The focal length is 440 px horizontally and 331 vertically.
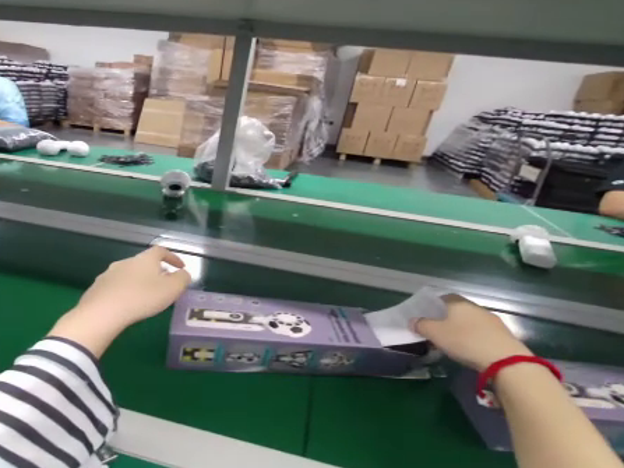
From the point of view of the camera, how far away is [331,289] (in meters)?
0.917

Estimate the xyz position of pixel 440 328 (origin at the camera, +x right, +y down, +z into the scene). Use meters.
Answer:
(0.101, 0.102, 0.397)

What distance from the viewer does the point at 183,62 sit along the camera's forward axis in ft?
17.192

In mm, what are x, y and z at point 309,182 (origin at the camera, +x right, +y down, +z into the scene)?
(-13, -194, 1254)

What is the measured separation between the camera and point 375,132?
18.367 feet

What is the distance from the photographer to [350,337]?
0.428 m

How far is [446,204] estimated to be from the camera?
1.254 metres

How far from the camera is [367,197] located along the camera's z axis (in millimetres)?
1180

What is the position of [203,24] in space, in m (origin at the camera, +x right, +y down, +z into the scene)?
(-0.231, -0.598, 0.890)

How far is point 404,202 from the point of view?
120.2cm

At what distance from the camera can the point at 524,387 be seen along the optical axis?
1.061 ft

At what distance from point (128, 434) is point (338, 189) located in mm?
978

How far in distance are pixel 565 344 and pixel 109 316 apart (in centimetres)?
60.7

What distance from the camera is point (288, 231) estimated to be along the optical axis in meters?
0.988
